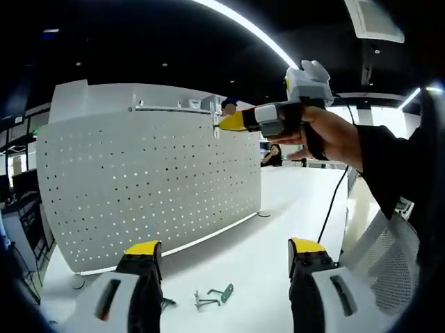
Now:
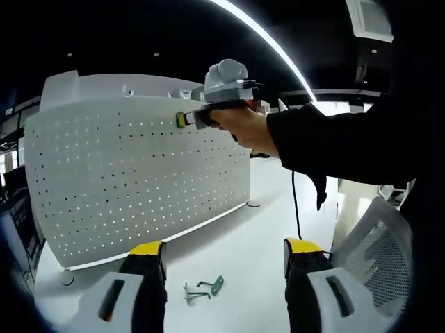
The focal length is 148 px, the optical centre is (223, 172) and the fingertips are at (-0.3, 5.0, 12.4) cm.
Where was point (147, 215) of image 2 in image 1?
[160, 225]
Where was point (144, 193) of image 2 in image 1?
[158, 205]
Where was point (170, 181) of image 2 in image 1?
[182, 193]
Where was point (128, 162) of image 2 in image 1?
[141, 175]
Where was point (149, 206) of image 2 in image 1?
[162, 217]
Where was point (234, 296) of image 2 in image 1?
[243, 303]
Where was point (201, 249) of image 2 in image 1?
[213, 258]
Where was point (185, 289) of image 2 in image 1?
[196, 296]
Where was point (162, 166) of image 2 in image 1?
[175, 179]
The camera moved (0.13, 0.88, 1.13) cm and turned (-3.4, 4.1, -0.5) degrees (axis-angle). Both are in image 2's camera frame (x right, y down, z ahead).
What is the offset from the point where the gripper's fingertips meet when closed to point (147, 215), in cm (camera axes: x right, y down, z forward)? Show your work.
In image 1: (160, 225)
Lens distortion: too large to triangulate
Depth: about 31.1 cm
Right of the camera: about -18.5 cm
Down from the camera: about 10.3 cm
Offset = (right, down, depth) - fingertips = (-18.5, 10.3, 31.1) - (-0.3, 5.0, 12.4) = (-18.2, 5.3, 18.7) cm
Would the fingertips close on that exact spot? no
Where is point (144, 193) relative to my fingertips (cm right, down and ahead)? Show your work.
In image 1: (158, 205)
Lens distortion: too large to triangulate
Depth: about 30.4 cm
Right of the camera: about -18.2 cm
Down from the camera: about 4.9 cm
Offset = (right, down, depth) - fingertips = (-18.2, 4.9, 30.4) - (-0.3, 5.0, 12.4) = (-17.9, -0.1, 18.0) cm
Would the fingertips close on that exact spot? no
